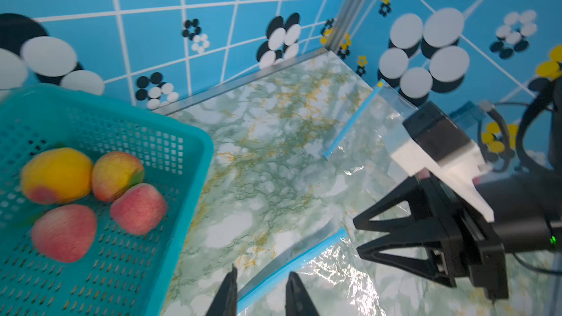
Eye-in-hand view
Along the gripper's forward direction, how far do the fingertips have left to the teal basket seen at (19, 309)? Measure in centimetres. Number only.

10.1

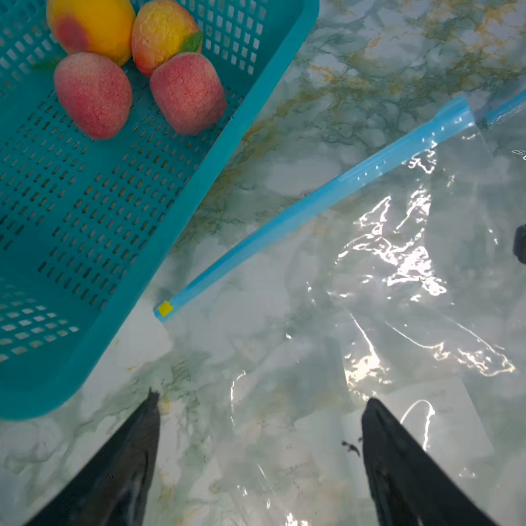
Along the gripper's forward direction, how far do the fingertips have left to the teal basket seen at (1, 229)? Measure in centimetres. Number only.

19.0

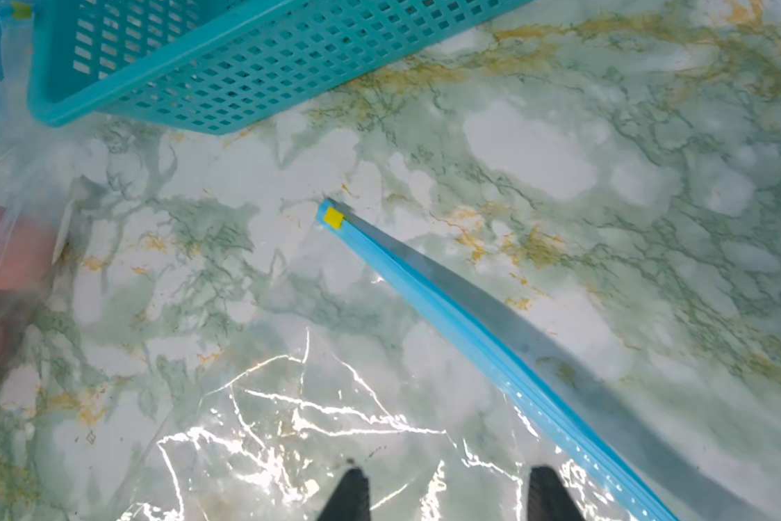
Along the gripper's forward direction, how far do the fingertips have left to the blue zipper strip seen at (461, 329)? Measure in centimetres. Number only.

13.1

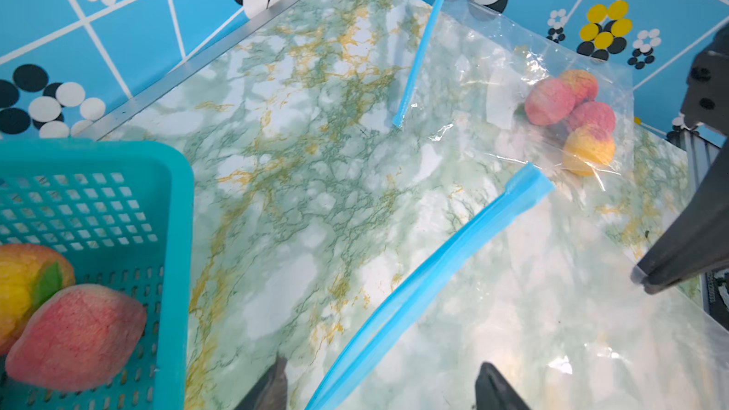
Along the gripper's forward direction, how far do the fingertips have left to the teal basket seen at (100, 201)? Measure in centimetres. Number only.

15.3

